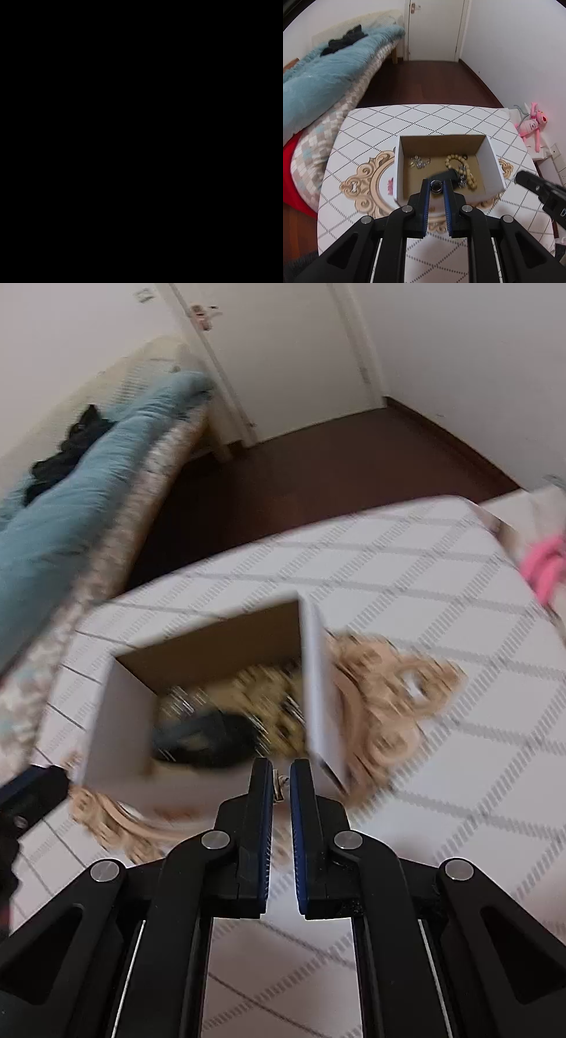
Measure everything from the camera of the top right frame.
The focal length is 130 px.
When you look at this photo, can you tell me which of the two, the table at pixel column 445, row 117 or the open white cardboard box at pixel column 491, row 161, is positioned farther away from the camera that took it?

the table

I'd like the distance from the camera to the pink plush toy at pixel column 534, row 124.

61.8 centimetres

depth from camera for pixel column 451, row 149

27.9 centimetres

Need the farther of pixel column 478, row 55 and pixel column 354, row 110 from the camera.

pixel column 478, row 55

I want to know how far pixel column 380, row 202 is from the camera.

22.9 centimetres

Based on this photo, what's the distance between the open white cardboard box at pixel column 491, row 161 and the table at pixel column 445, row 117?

19.8 centimetres

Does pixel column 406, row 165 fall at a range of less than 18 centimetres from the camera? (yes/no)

no

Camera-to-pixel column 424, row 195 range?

8.7 centimetres

